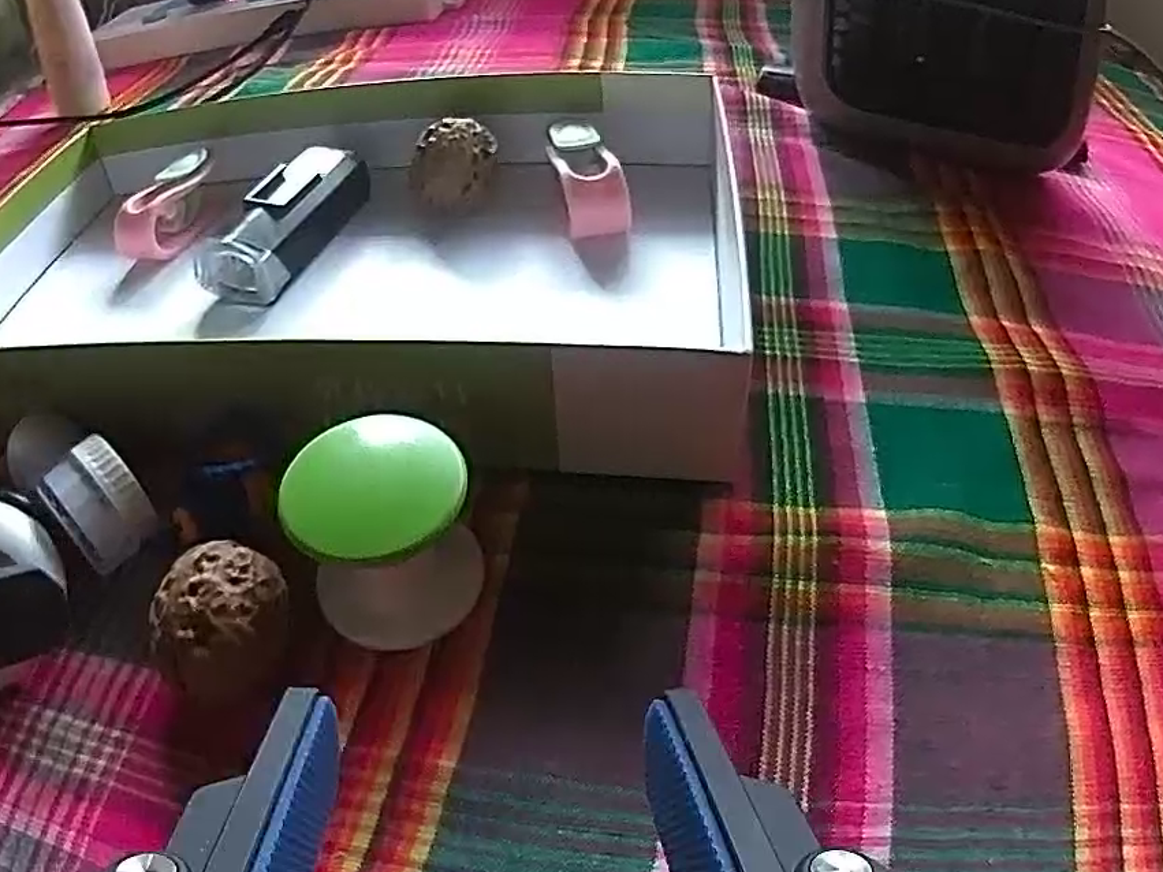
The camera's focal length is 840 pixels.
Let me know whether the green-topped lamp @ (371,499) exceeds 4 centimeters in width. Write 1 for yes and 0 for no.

0

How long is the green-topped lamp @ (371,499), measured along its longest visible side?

4.4 centimeters

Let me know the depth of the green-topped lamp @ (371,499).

14.2 centimeters

